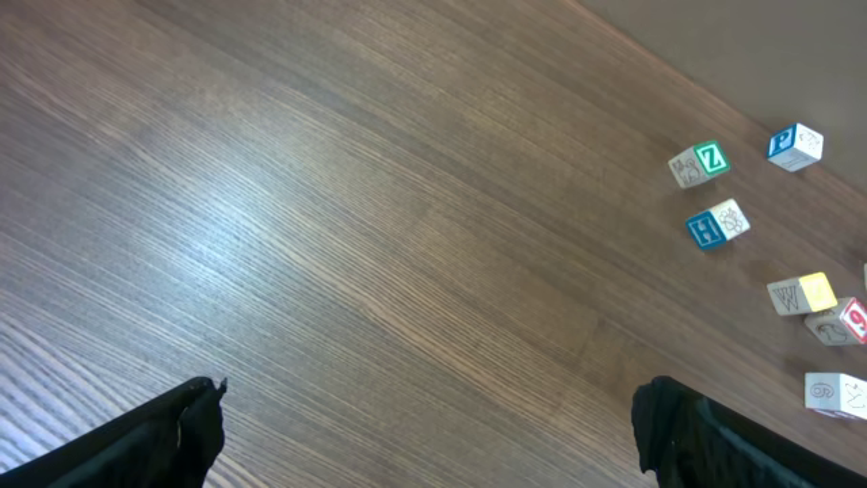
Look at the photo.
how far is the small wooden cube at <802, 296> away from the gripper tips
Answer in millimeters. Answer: around 417mm
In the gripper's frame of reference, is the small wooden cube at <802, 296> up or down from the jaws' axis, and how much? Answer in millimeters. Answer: 130mm down
